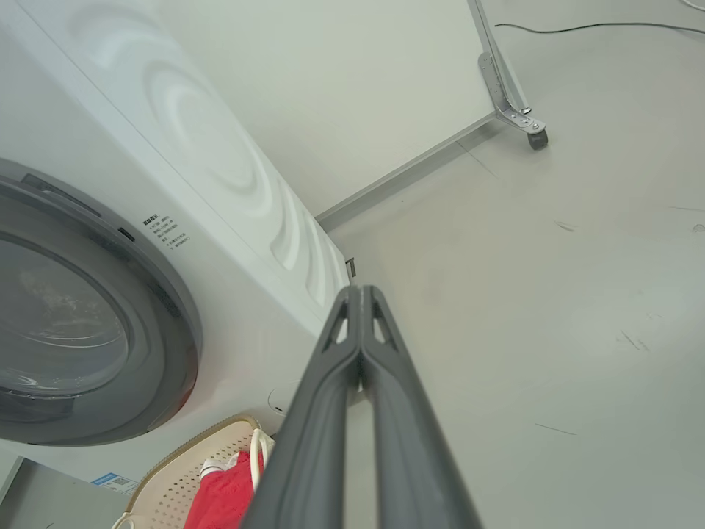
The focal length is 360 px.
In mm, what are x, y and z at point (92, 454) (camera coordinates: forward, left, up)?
(579, 451, -327)

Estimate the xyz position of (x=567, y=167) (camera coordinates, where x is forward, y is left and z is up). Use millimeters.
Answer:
(770, -449, 203)

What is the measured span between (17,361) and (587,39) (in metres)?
1.58

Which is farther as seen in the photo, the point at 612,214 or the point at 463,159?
the point at 463,159

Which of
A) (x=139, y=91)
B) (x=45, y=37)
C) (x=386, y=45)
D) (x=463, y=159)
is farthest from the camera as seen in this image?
(x=463, y=159)

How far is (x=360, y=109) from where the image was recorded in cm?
88.8

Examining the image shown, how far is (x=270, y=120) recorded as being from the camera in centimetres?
87.7

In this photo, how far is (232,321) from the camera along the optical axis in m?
0.47

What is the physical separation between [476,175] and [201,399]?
2.656ft

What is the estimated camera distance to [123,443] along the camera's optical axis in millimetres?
569

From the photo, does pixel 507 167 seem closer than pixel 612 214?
No

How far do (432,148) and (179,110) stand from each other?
0.65 meters

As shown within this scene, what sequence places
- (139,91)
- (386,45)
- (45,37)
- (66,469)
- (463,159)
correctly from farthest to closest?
(463,159) → (386,45) → (66,469) → (139,91) → (45,37)

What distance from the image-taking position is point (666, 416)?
1.248 ft

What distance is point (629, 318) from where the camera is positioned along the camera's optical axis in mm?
477

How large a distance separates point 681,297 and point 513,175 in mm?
468

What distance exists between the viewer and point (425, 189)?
40.66 inches

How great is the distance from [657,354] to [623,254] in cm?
18.1

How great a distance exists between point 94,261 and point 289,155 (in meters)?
0.63

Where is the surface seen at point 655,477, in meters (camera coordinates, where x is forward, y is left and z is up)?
(0.347, -0.313, -0.218)

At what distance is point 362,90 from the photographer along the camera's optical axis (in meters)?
0.86

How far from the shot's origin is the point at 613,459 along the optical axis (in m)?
0.38

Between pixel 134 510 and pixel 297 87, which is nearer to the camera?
pixel 134 510
